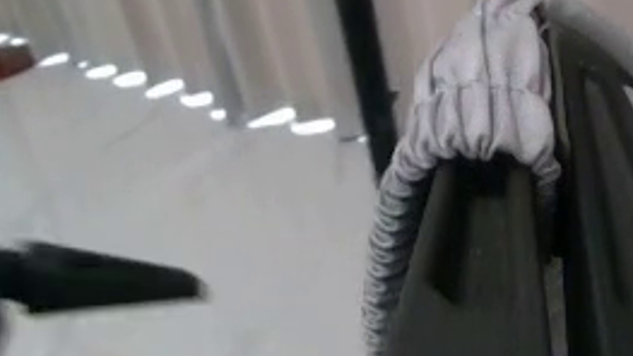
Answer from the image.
Compute the norm of the vector from point (193, 85) to point (253, 169).
(1) 105 cm (2) 55 cm (3) 28 cm (4) 201 cm
Answer: 2
I'd like the distance from the camera to point (32, 196).
(1) 1099 cm (2) 501 cm (3) 228 cm (4) 2411 cm
Answer: 3
Given point (345, 215) and point (213, 46), return the one closer to the camera.
(1) point (345, 215) (2) point (213, 46)
Answer: 1
Depth reading at point (193, 85)?
(1) 377 cm (2) 251 cm
Answer: 2
Camera-to-point (15, 186) range?
(1) 642 cm (2) 389 cm (3) 236 cm
Answer: 3
Who's farther from the camera here, point (37, 159) or point (253, 169)?
(1) point (37, 159) (2) point (253, 169)
Answer: 1
Say how far point (37, 159) is from point (32, 196).
(1) 20 cm (2) 14 cm (3) 30 cm (4) 43 cm
Answer: 1
In three-dimensional space, how far apart are point (213, 46) and point (15, 186)?
(1) 66 cm (2) 37 cm (3) 118 cm (4) 21 cm
Answer: 1
